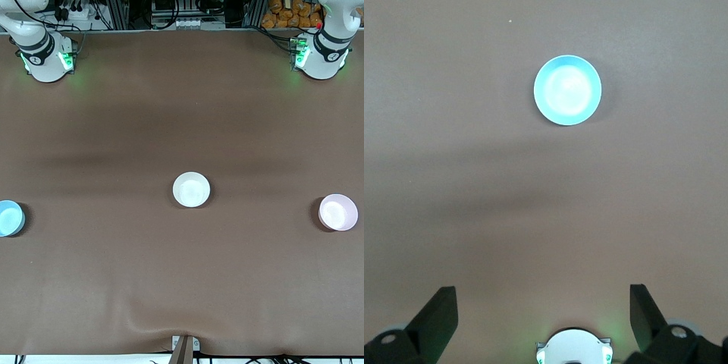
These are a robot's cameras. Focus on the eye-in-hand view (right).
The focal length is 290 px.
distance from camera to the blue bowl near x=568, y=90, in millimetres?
552 mm.
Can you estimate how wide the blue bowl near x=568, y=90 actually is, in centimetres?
12.5 cm.
